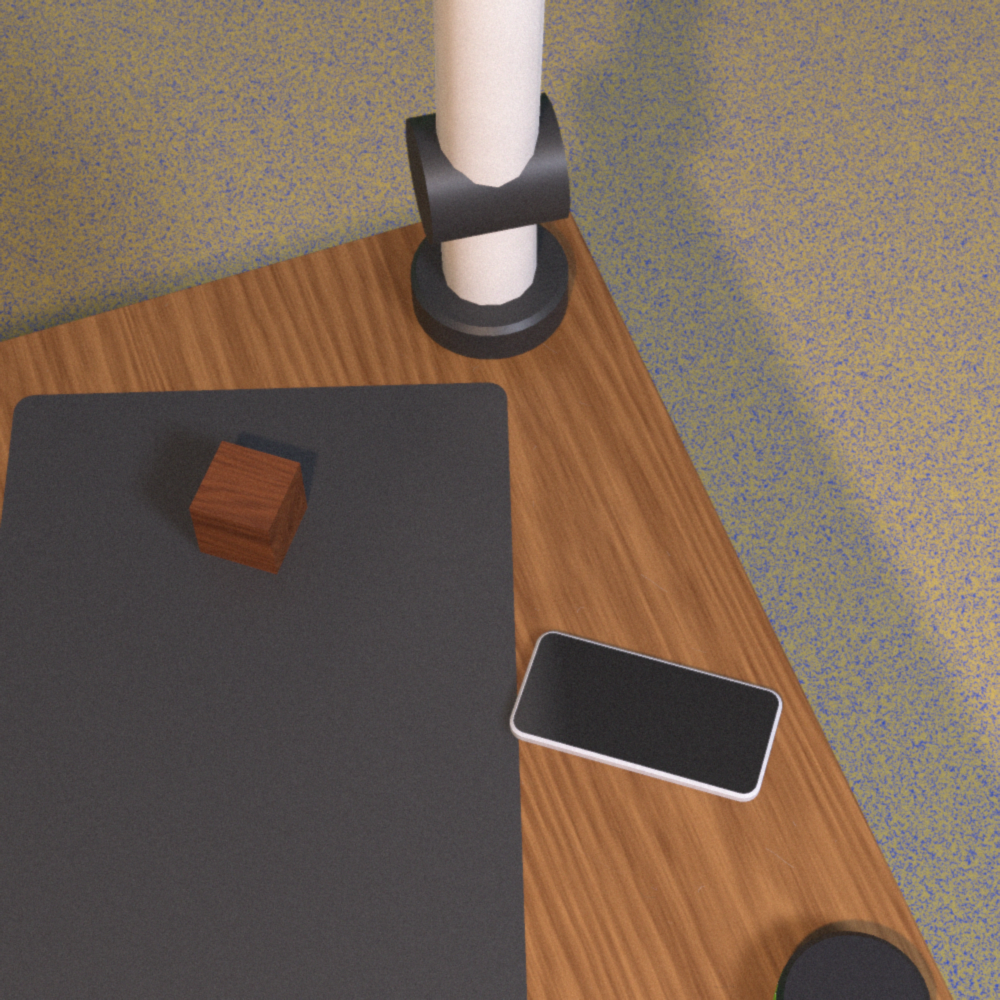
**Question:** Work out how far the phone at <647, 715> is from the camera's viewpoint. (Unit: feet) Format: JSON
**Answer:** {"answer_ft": 4.2}

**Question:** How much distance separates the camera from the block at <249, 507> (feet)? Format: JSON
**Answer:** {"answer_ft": 4.3}

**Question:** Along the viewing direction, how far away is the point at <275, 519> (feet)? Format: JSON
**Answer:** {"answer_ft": 4.3}

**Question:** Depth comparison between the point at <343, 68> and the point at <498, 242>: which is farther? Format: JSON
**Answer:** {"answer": "point at <343, 68>"}

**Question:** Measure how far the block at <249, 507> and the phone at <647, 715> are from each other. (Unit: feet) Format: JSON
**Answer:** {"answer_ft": 0.9}

